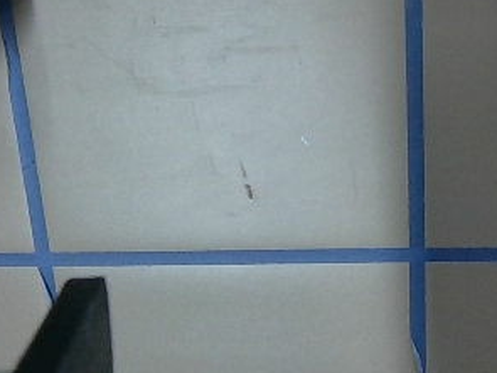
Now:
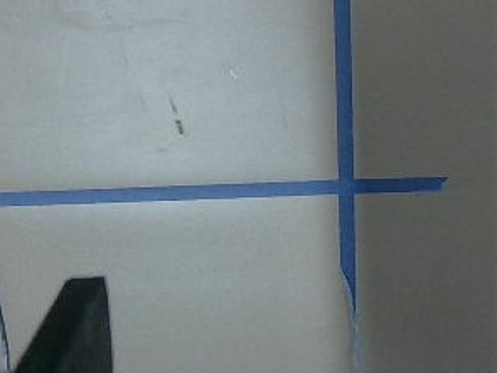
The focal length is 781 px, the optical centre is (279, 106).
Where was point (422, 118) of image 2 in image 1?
[496, 187]
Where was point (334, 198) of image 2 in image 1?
[404, 266]
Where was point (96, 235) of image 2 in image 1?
[165, 297]
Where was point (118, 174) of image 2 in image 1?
[188, 237]
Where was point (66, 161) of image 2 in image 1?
[137, 222]
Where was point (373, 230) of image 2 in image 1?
[444, 300]
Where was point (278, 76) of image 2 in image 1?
[349, 143]
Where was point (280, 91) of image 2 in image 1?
[351, 158]
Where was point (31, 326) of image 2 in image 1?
out of view
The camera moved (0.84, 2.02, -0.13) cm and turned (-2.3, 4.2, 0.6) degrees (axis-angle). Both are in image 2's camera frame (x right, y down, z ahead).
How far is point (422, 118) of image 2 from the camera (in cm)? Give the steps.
Same point in image 1: (496, 187)
Lens distortion: small
Corrected for the turn = (496, 187) rotated by (2.3, -4.2, -0.6) degrees = (436, 152)
Disparity in y = 152 − 118 = 34 px
Pixels from centre = 152 − 106 = 46 px
Depth = (focal length × move down − pixels from centre × move ahead) / disparity = (781 × 2.02 − 46 × (-0.13)) / 34 = (1577.62 − (-5.98)) / 34 = 1583.6 / 34 = 46.6 cm
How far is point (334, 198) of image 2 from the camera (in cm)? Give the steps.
Same point in image 1: (404, 266)
Lens distortion: small
Corrected for the turn = (404, 266) rotated by (2.3, -4.2, -0.6) degrees = (347, 231)
Disparity in y = 231 − 198 = 33 px
Pixels from centre = 231 − 106 = 125 px
Depth = (focal length × move down − pixels from centre × move ahead) / disparity = (781 × 2.02 − 125 × (-0.13)) / 33 = (1577.62 − (-16.25)) / 33 = 1593.87 / 33 = 48.3 cm
